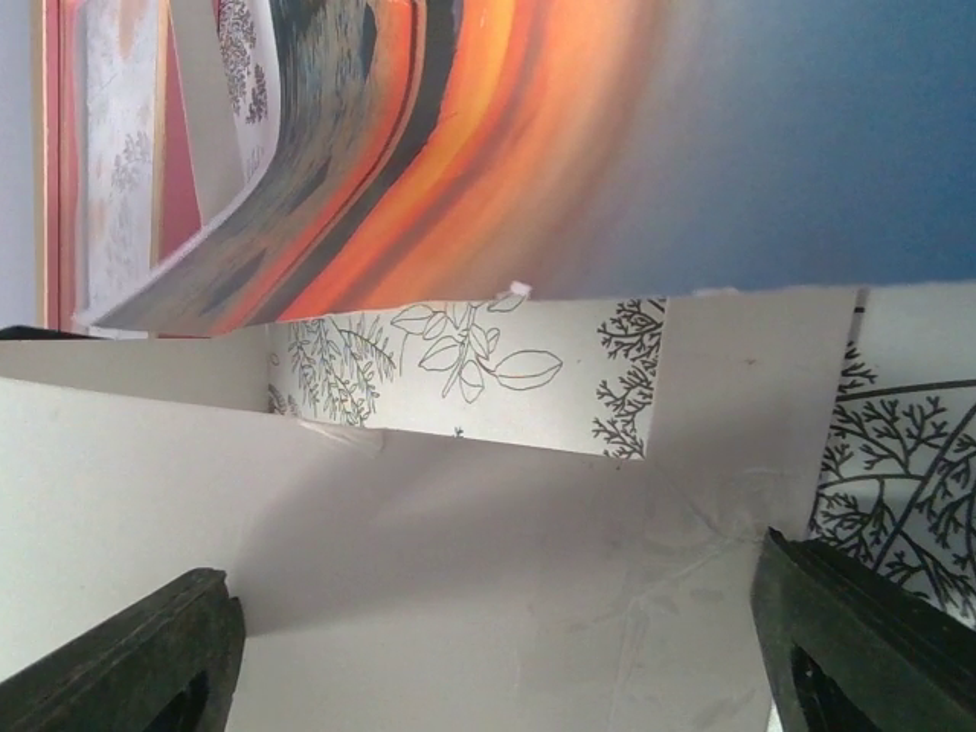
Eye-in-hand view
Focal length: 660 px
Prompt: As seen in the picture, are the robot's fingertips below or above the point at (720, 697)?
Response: Above.

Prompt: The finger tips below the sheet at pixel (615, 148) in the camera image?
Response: Yes.

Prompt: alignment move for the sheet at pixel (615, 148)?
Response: 1.9cm to the right and 5.8cm up.

